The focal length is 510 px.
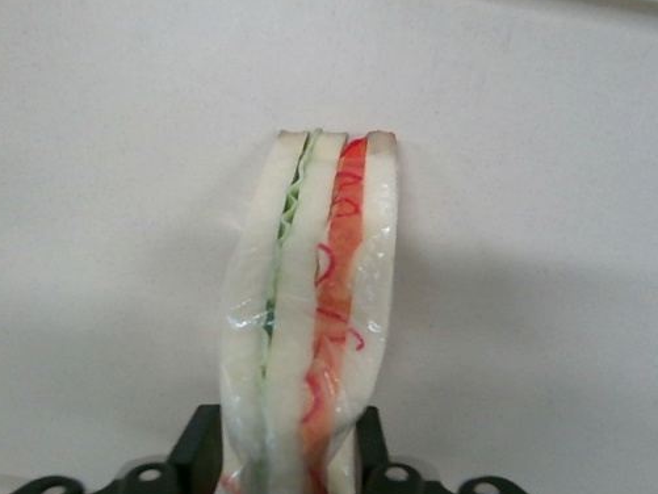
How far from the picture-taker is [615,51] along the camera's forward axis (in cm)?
19.4

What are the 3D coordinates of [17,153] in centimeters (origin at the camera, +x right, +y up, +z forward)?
(-12.8, 3.8, 20.9)

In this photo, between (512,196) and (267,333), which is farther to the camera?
(512,196)

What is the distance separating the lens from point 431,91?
19.9cm

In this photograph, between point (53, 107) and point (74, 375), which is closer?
point (53, 107)

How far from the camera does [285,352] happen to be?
14.0 centimetres

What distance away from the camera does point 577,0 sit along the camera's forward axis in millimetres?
191

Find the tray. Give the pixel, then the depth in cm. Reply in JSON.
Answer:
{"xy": [561, 206], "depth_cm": 20.5}

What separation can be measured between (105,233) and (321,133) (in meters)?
0.100

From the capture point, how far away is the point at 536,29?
0.636 feet

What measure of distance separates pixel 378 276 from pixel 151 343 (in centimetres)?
12.3

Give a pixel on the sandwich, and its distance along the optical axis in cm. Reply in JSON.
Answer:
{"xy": [313, 340], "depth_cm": 14.2}

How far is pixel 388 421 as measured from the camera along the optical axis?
8.84 inches

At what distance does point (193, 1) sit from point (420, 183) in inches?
4.40

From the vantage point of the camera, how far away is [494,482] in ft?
0.350

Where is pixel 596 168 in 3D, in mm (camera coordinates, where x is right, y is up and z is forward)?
(106, 31, 202)

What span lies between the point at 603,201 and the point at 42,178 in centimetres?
22.9

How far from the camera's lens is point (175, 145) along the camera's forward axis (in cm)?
20.6

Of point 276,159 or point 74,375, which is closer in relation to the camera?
point 276,159
